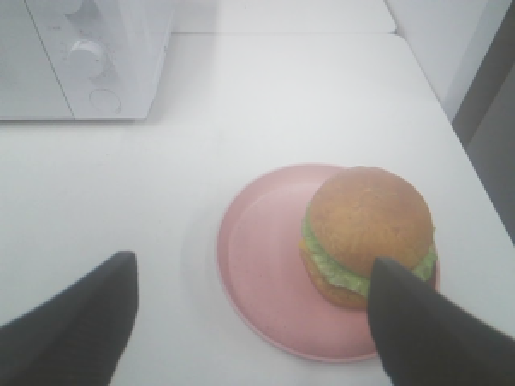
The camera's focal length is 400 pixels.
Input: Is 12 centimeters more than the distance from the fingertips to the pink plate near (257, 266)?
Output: no
